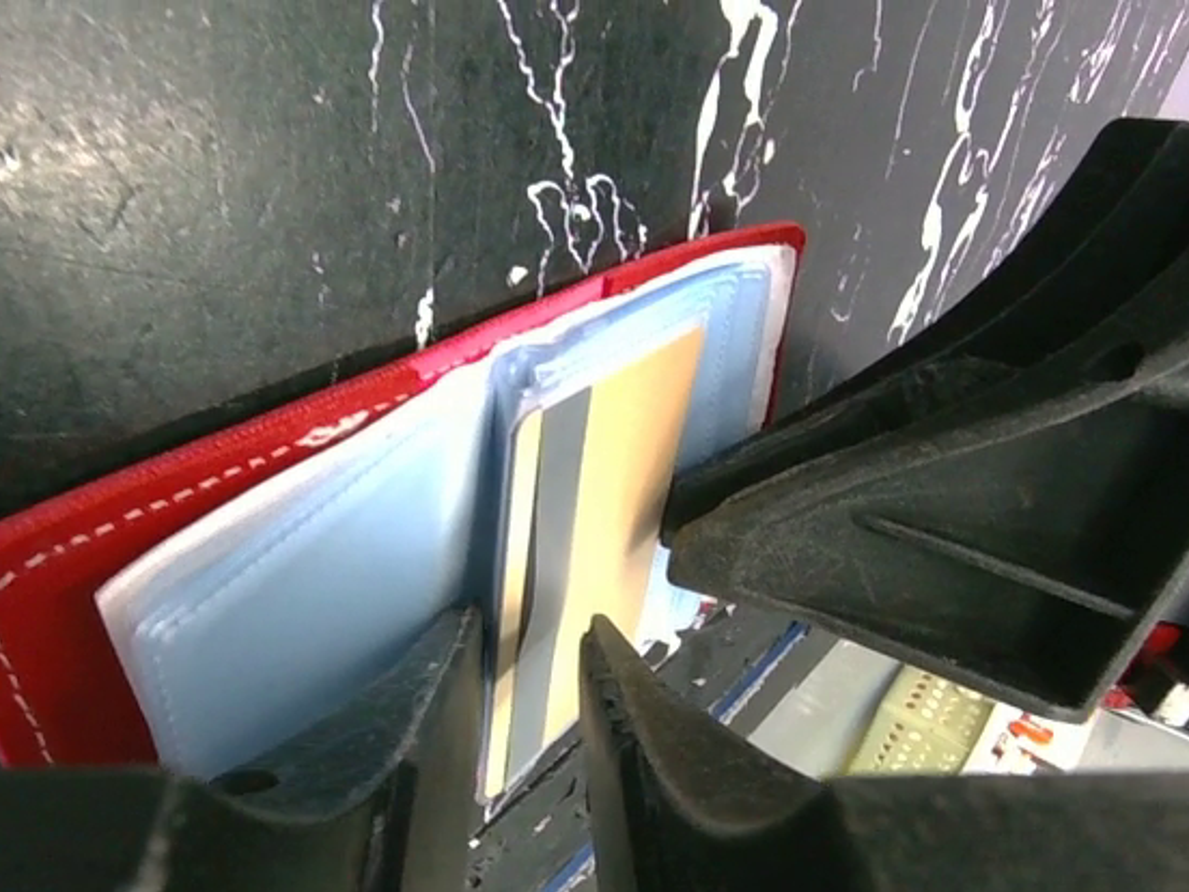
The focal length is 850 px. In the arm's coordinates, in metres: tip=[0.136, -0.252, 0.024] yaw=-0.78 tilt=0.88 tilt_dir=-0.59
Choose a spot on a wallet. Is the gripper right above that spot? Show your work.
Wallet: pixel (263, 565)
Spot straight below the gripper: (520, 625)
Error right in the picture ≈ -0.041 m
Error up in the picture ≈ 0.043 m
Picture right, in the arm's axes = (cos(yaw), sin(yaw)) = (cos(-0.78), sin(-0.78)) = (0.711, -0.703)
Picture up, in the arm's axes = (-sin(yaw), cos(yaw)) = (0.703, 0.711)
Move = error right × picture right + error up × picture up = -0.041 × (0.711, -0.703) + 0.043 × (0.703, 0.711) = (0.001, 0.059) m
New position = tip + move = (0.136, -0.252) + (0.001, 0.059) = (0.137, -0.193) m
Length of the move = √(0.001² + 0.059²) = 0.059 m
Lined up (within 0.02 m)? 0.059 ≥ 0.02, so no
